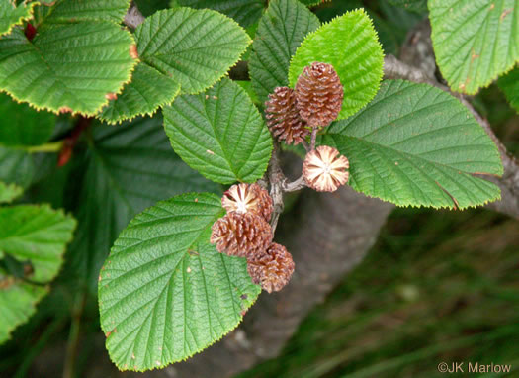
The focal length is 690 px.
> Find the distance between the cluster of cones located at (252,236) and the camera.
Somewhere near 15.8 cm.
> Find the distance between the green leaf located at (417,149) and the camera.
Somewhere near 17.7 cm.
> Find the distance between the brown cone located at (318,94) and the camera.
Somewhere near 15.9 cm.
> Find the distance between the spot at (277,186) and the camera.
Somewhere near 17.5 cm.
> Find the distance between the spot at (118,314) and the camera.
Somewhere near 17.7 cm.
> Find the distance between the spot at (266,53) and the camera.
Somewhere near 17.5 cm.
